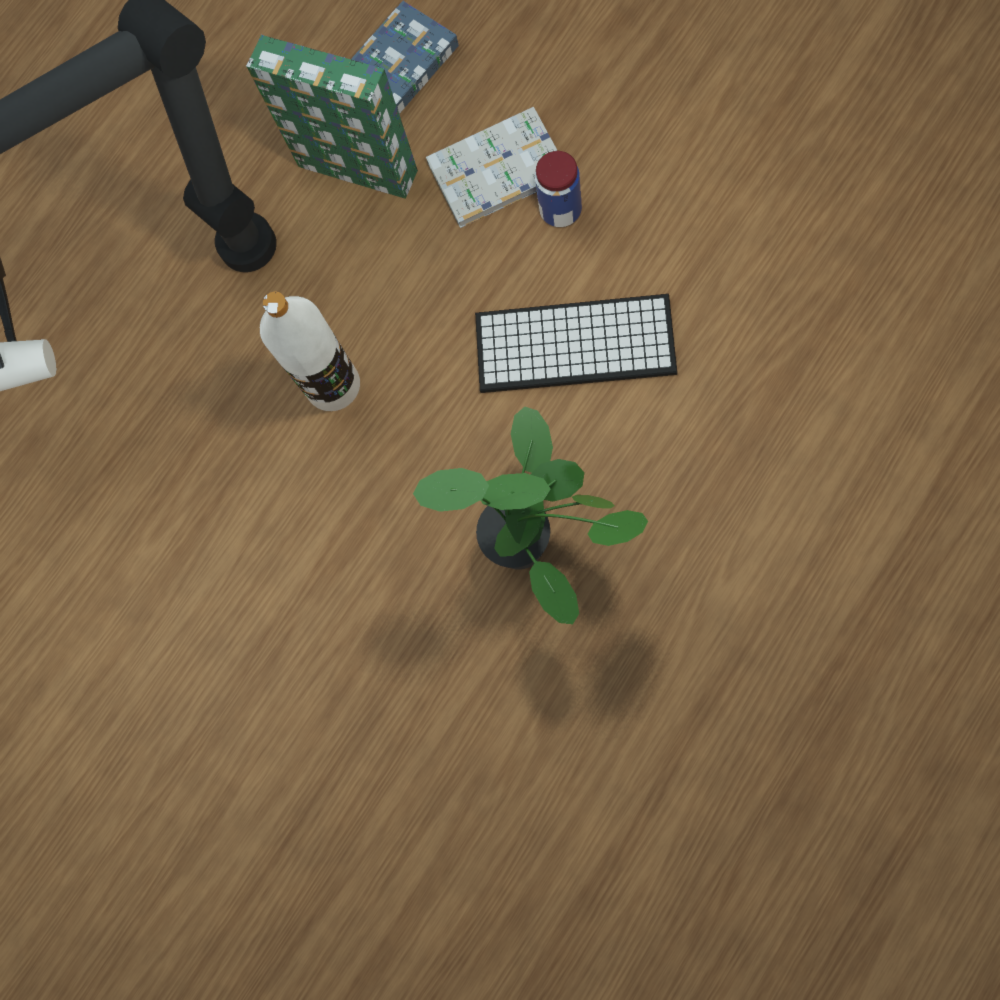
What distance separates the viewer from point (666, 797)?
1.59 meters

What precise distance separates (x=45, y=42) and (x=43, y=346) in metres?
0.75

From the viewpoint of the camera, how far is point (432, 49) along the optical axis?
6.207 feet

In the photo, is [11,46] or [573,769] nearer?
[573,769]

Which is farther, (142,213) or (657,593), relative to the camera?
(142,213)

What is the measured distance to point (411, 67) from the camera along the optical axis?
1888 mm

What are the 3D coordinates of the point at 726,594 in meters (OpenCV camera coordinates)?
(0.326, 0.136, 1.647)

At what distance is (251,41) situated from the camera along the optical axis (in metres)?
1.97

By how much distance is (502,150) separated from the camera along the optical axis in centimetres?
184.3

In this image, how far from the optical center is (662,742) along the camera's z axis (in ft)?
5.26

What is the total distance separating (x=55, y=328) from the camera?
73.57 inches

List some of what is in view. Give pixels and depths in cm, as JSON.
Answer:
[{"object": "keyboard", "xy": [575, 343], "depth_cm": 174.9}]

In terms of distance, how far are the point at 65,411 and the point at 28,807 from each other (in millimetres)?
612

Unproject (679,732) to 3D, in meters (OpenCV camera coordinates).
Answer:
(0.252, 0.326, 1.606)

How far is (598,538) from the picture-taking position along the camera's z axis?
137.8 cm

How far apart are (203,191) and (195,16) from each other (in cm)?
52.3

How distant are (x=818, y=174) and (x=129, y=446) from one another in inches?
45.85

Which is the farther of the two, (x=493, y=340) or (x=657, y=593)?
(x=493, y=340)
